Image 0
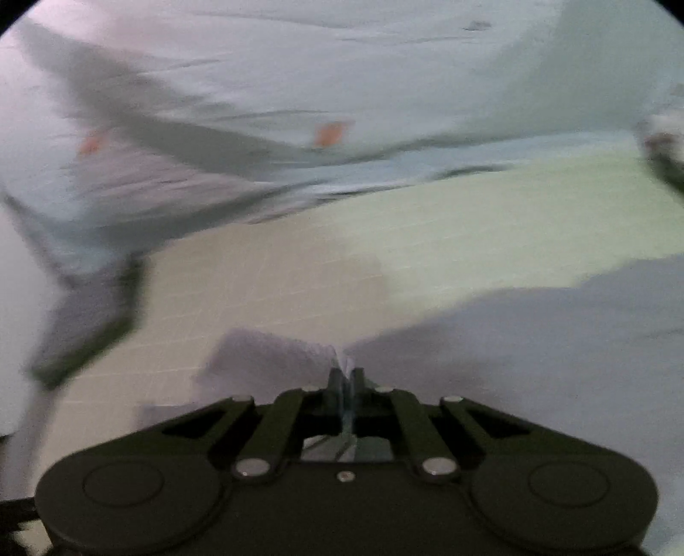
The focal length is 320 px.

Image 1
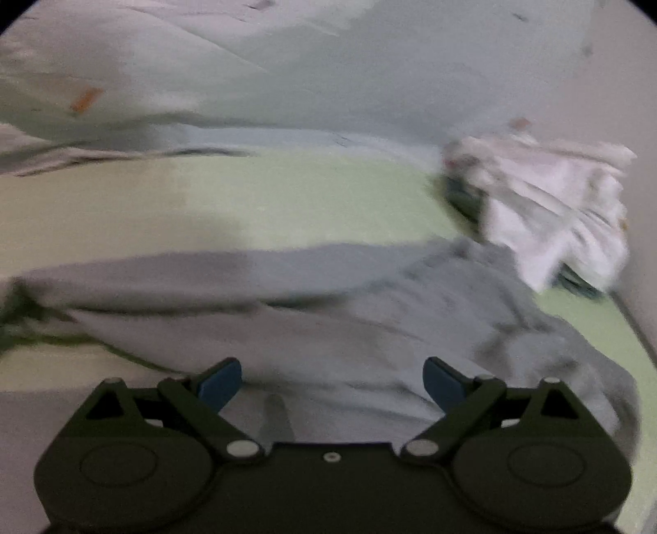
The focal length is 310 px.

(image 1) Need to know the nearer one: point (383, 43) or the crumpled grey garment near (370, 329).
The crumpled grey garment near (370, 329).
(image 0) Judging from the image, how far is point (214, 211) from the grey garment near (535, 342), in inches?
~22.1 in.
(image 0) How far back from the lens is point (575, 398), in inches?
~6.8 in.
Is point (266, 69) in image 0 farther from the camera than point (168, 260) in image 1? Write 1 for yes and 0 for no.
1
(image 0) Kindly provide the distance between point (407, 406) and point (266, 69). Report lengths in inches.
~19.1 in.
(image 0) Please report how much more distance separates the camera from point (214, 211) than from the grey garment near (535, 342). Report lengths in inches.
~13.3 in.
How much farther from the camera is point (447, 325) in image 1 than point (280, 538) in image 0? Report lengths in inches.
9.3 in.
